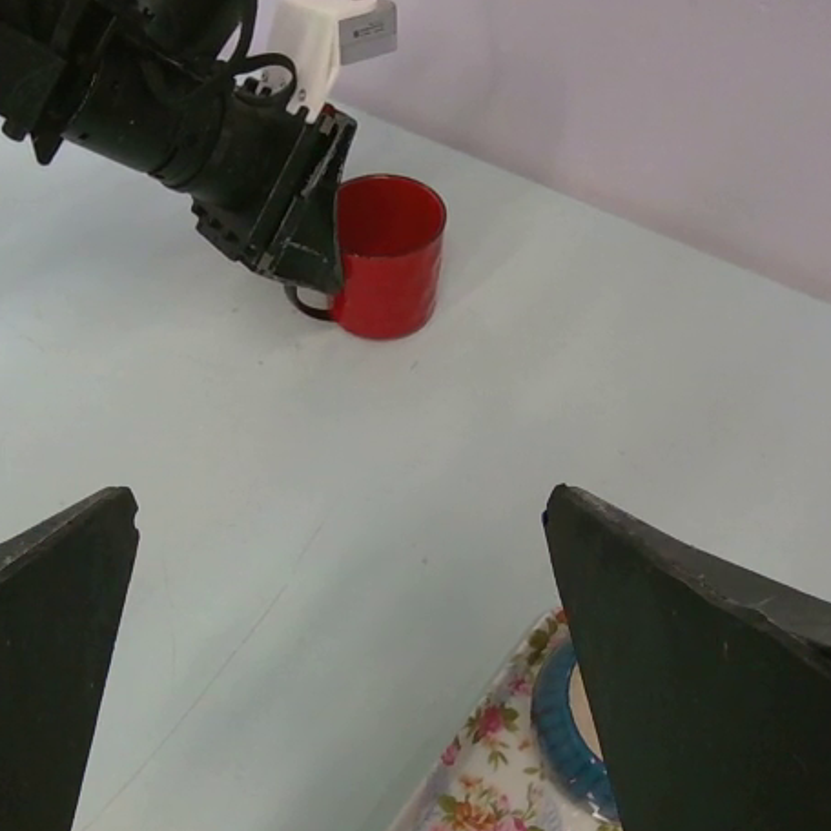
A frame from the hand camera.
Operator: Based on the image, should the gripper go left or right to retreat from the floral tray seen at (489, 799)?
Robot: left
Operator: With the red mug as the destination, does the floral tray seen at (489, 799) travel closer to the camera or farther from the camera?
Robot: farther
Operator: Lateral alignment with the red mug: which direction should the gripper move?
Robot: right
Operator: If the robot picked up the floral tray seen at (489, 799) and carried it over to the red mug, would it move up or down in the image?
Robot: up
